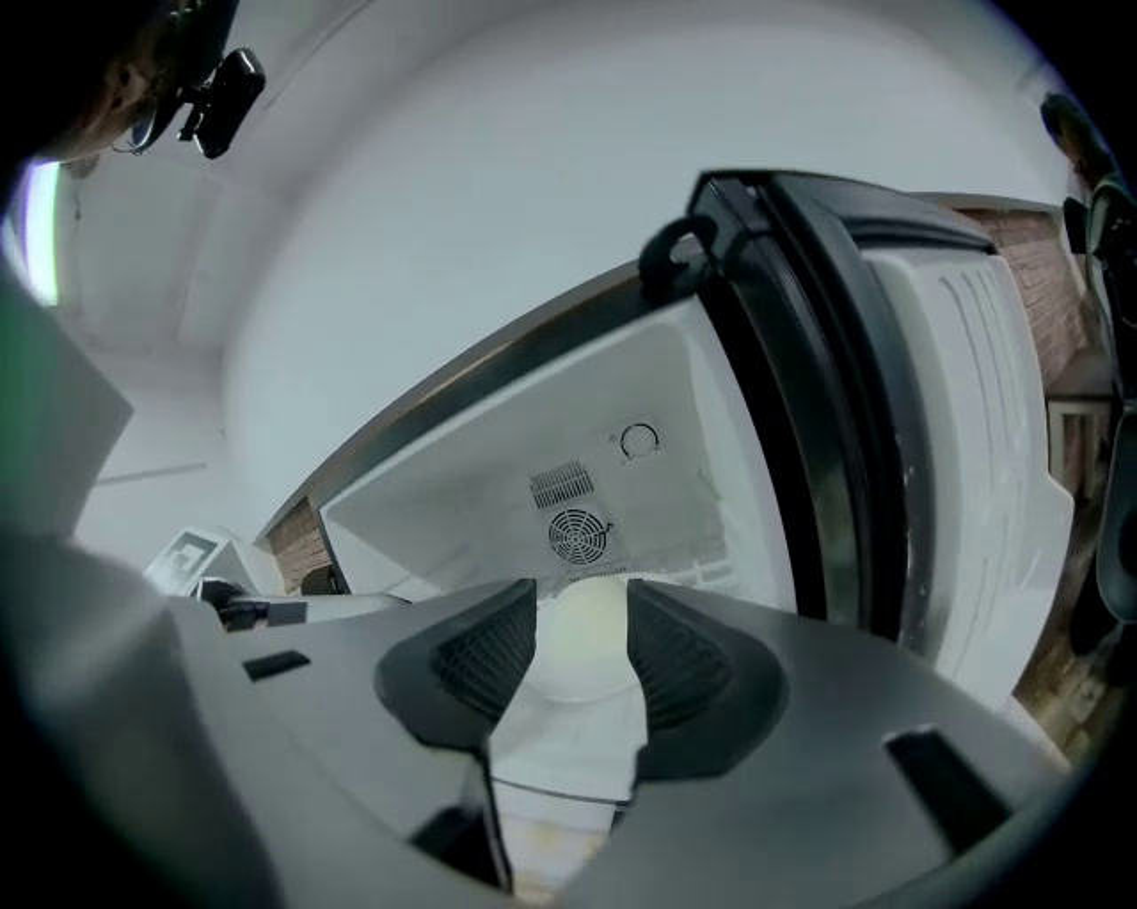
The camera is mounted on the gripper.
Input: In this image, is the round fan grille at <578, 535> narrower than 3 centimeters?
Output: nope
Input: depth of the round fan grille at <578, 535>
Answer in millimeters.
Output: 347 millimeters
